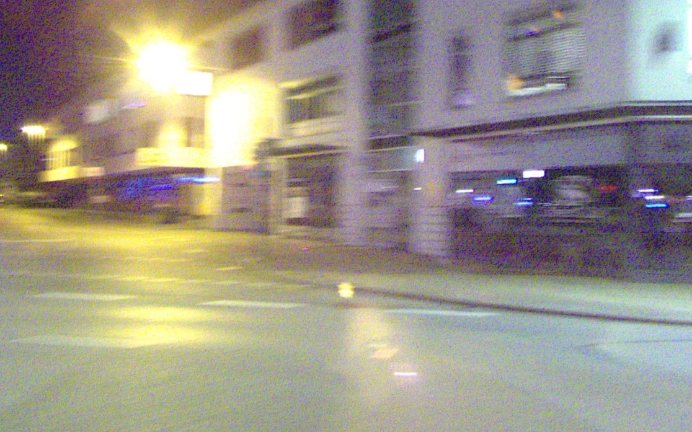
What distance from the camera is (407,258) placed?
1786 cm

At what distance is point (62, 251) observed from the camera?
1764 centimetres

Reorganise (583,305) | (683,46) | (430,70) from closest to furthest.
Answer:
1. (583,305)
2. (683,46)
3. (430,70)

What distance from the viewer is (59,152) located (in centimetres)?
6284

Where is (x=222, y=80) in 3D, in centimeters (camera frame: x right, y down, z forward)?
(-630, -665, 3059)

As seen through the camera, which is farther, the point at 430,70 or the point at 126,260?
the point at 430,70

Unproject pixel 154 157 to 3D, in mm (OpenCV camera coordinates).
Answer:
(-11889, -3503, 36872)

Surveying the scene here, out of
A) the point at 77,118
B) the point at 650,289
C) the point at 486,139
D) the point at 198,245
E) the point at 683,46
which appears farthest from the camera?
the point at 77,118

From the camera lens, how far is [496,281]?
13367mm

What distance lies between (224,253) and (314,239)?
602cm

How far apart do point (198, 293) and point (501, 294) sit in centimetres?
541

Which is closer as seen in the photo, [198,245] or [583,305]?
[583,305]

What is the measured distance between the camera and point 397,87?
20.6 meters

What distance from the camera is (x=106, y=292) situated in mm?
10532

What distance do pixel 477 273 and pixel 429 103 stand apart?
648 centimetres

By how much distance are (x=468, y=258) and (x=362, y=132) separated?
6.30m

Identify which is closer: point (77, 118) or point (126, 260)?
point (126, 260)

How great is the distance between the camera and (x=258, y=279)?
42.8 ft

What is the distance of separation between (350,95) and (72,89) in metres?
53.2

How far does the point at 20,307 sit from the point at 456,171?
13.2 meters

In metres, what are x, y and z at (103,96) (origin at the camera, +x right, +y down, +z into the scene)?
(-19.88, -9.44, 48.30)

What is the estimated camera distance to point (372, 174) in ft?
72.3

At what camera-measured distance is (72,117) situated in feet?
199
